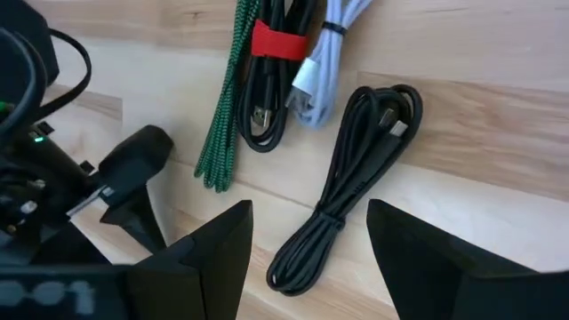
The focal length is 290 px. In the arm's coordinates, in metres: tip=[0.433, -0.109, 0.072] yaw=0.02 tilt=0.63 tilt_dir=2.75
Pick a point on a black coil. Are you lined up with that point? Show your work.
Black coil: pixel (342, 192)
Spot straight below the gripper: (361, 189)
Offset right in the picture ~ -0.011 m
Offset up in the picture ~ -0.003 m
Picture right, in the arm's axes = (cos(yaw), sin(yaw)) = (cos(0.02), sin(0.02)) = (1.000, 0.020)
Picture up, in the arm's axes = (-sin(yaw), cos(yaw)) = (-0.020, 1.000)
Move = offset right * picture right + offset up * picture up = -0.011 * (1.000, 0.020) + (-0.003) * (-0.020, 1.000) = (-0.011, -0.003) m
Target = tip + move = (0.433, -0.109) + (-0.011, -0.003) = (0.422, -0.112) m
Distance to move = sqrt((-0.011)**2 + (-0.003)**2) = 0.011 m
Lined up (within 0.02 m)? 0.011 < 0.02, so yes
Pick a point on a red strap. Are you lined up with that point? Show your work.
Red strap: pixel (280, 42)
Spot straight below the gripper: (361, 189)
Offset right in the picture ~ -0.041 m
Offset up in the picture ~ 0.079 m
Picture right, in the arm's axes = (cos(yaw), sin(yaw)) = (cos(0.02), sin(0.02)) = (1.000, 0.020)
Picture up, in the arm's axes = (-sin(yaw), cos(yaw)) = (-0.020, 1.000)
Move = offset right * picture right + offset up * picture up = -0.041 * (1.000, 0.020) + 0.079 * (-0.020, 1.000) = (-0.043, 0.078) m
Target = tip + move = (0.433, -0.109) + (-0.043, 0.078) = (0.390, -0.031) m
Distance to move = sqrt((-0.043)**2 + 0.078**2) = 0.089 m
Lined up (within 0.02 m)? 0.089 >= 0.02, so no
